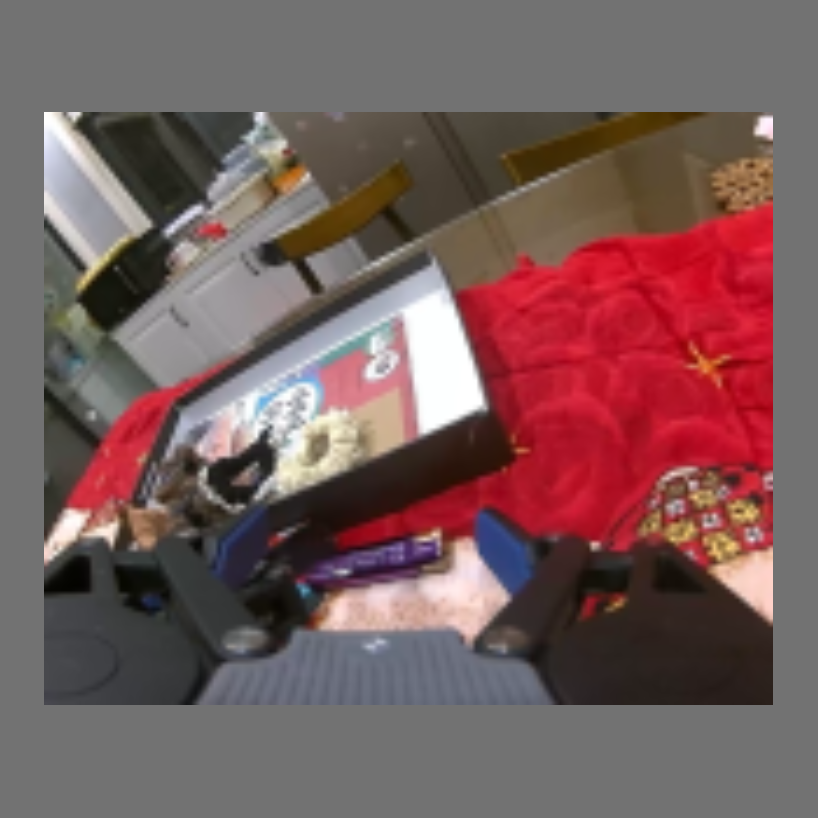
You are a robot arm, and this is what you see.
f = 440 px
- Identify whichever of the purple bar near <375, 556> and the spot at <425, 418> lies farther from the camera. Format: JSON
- {"value": "spot at <425, 418>"}
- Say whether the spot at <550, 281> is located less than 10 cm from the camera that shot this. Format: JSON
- {"value": false}
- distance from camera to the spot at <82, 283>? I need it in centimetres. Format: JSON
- {"value_cm": 174.8}
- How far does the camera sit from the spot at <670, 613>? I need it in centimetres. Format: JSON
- {"value_cm": 5.8}
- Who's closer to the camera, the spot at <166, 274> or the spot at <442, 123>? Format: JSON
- {"value": "spot at <442, 123>"}
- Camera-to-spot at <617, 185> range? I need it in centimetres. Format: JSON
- {"value_cm": 40.3}
